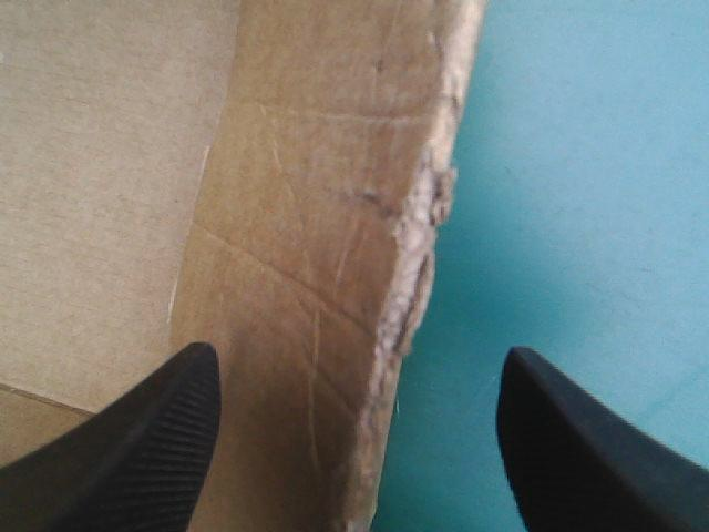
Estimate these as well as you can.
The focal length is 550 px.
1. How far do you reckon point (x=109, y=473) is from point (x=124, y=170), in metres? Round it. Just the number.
0.15
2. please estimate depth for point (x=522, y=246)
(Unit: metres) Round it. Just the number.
0.18
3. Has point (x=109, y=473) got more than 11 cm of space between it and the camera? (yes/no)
no
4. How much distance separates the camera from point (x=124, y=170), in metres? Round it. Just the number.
0.20
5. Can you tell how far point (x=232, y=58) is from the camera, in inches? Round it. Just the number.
7
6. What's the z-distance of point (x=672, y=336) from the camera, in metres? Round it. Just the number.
0.17
